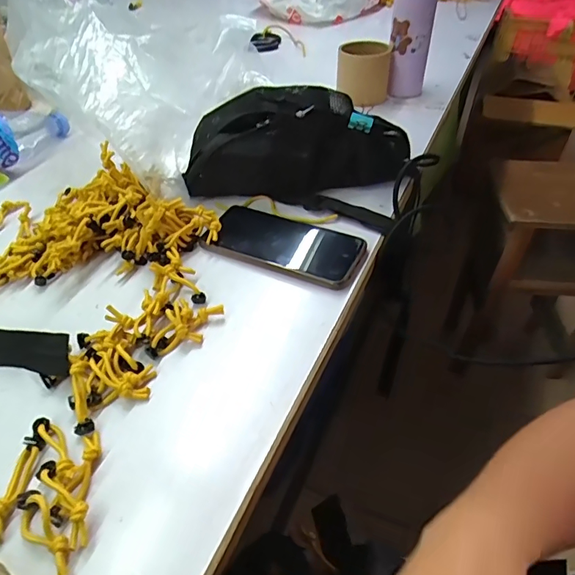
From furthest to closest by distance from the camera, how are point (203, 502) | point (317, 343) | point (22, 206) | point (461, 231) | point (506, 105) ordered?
1. point (506, 105)
2. point (461, 231)
3. point (22, 206)
4. point (317, 343)
5. point (203, 502)

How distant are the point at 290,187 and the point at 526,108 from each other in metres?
1.38

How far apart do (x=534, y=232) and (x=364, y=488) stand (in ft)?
2.55

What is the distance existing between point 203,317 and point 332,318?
11.3 cm

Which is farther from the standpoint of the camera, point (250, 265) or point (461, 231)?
point (461, 231)

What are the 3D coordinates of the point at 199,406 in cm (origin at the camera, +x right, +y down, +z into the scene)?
(-6.6, 8.9, 32.5)

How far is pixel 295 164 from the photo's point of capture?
1.626 feet

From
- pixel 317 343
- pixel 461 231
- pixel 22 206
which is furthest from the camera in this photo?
pixel 461 231

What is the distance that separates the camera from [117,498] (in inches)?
10.96

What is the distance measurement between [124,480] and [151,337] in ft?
0.37

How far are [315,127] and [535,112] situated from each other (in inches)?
53.35

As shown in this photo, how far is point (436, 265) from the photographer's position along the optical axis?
1429 mm

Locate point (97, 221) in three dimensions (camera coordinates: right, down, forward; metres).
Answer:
(-0.193, -0.067, 0.441)

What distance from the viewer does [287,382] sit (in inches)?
13.25

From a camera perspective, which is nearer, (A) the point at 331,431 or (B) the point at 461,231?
(A) the point at 331,431

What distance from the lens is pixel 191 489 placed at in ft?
0.92

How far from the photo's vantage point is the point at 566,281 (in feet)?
3.22

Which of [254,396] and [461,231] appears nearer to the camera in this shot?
[254,396]

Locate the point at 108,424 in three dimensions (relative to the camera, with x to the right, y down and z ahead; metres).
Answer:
(-0.128, 0.098, 0.312)

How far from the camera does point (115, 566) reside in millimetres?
250

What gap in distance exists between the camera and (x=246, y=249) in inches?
17.08

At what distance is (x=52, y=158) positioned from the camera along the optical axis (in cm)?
57.8

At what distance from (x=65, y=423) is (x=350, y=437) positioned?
966 mm
